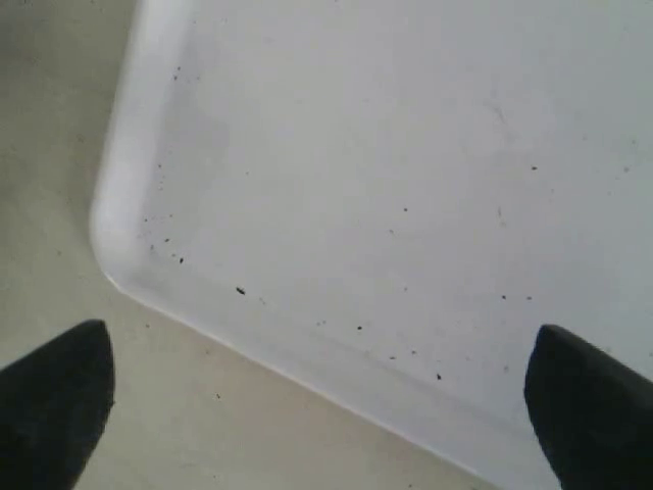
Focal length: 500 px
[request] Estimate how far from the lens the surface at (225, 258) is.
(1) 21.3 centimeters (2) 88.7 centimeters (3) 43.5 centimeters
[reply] 1
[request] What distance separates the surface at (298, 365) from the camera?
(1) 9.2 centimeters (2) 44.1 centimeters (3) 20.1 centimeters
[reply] 3
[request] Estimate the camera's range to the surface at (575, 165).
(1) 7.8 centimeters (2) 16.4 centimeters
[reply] 2
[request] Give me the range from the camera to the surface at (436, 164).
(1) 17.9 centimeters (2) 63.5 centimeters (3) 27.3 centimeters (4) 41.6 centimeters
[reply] 1
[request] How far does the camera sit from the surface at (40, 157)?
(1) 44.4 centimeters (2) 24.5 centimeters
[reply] 2
